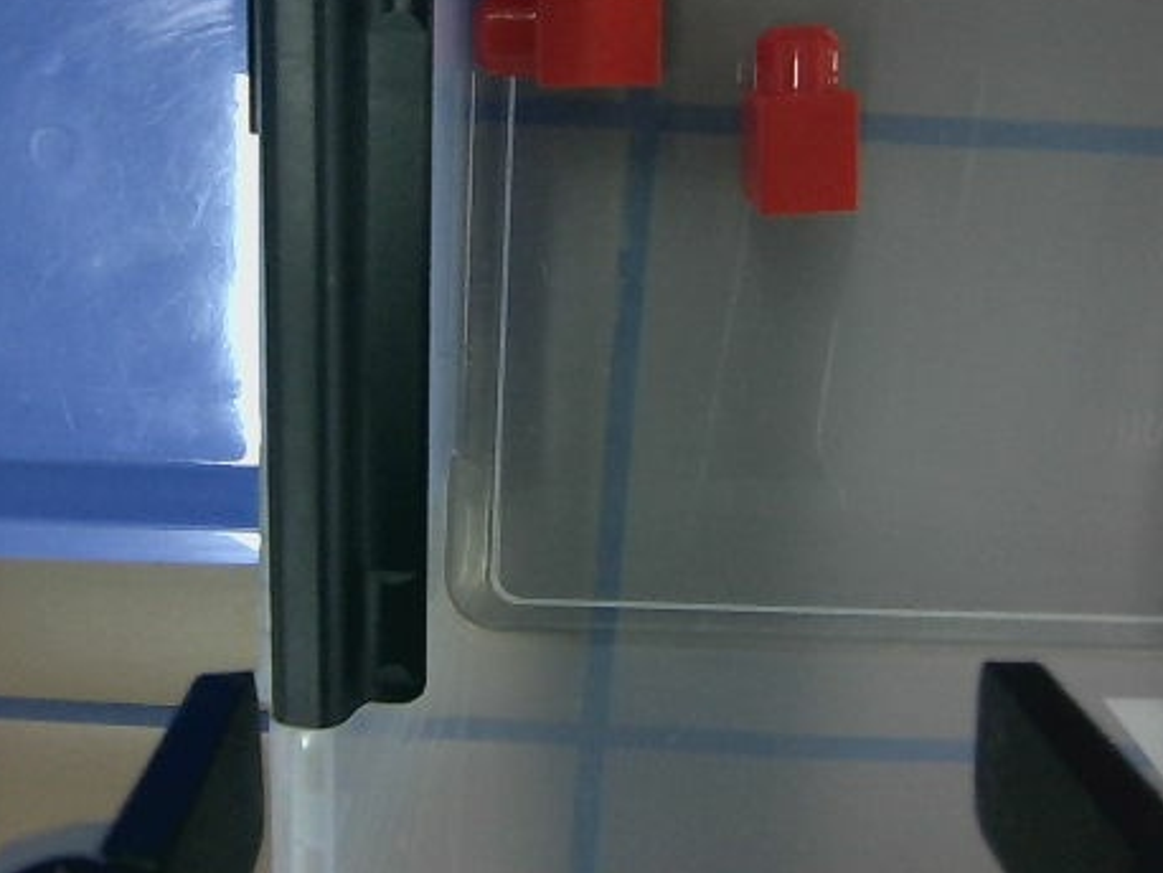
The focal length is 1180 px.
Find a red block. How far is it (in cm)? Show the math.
Pixel: (803, 128)
Endpoints: (802, 26), (802, 214)
Span in pixels = 214 - 26 = 188 px
Actual span ≈ 5.8 cm
Distance from the camera = focal length × actual span / span in pixels = 1180 × 5.8 / 188 = 36.4 cm
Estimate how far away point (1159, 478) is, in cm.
42.3
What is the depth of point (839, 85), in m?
0.392
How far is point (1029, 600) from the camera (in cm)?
43.3
